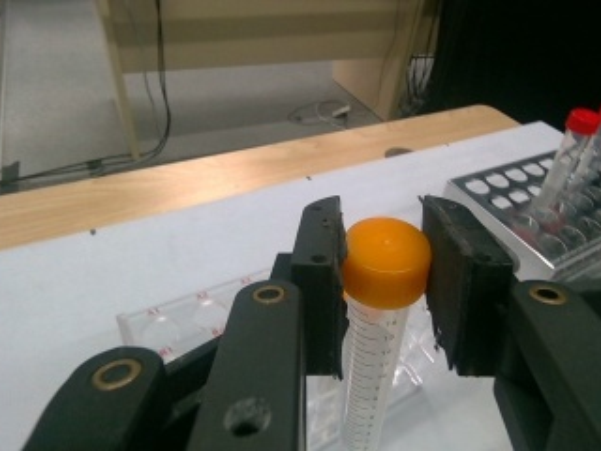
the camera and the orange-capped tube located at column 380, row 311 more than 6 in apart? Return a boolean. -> false
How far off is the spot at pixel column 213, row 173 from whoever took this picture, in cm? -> approx. 45.2 cm
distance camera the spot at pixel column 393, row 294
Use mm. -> approx. 96 mm
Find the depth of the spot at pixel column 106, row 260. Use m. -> approx. 0.323 m
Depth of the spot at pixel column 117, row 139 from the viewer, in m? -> approx. 1.738 m
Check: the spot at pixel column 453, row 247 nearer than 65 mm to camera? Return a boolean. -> false
